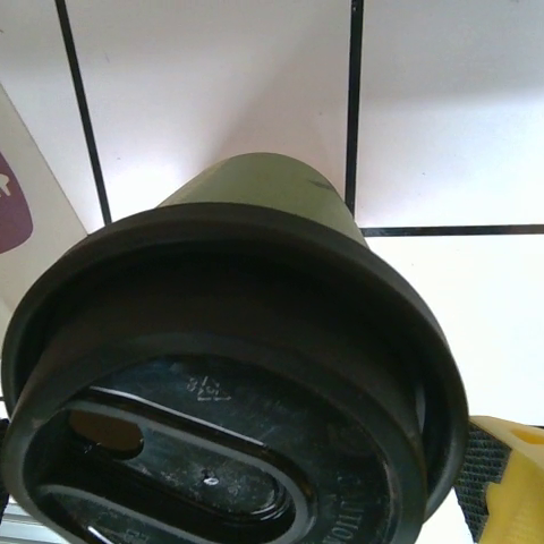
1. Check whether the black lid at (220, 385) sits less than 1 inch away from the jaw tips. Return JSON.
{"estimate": false}
